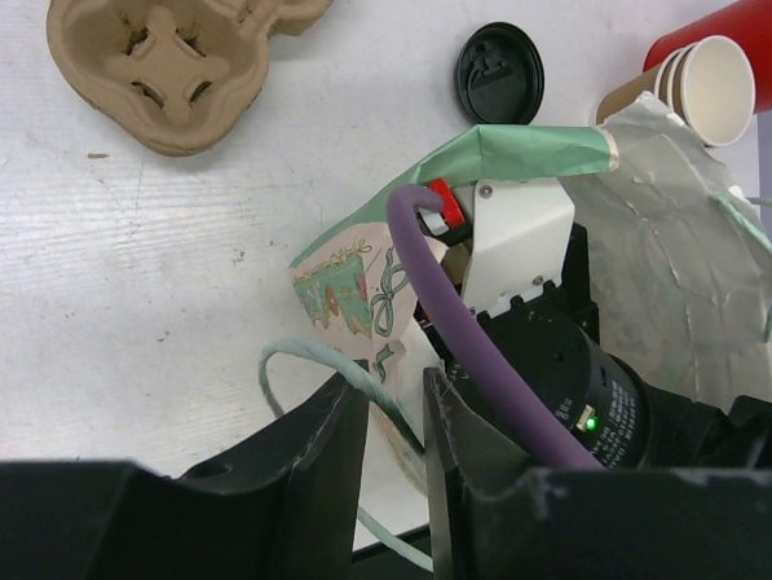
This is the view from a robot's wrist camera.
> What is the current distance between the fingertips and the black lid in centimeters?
39.2 centimeters
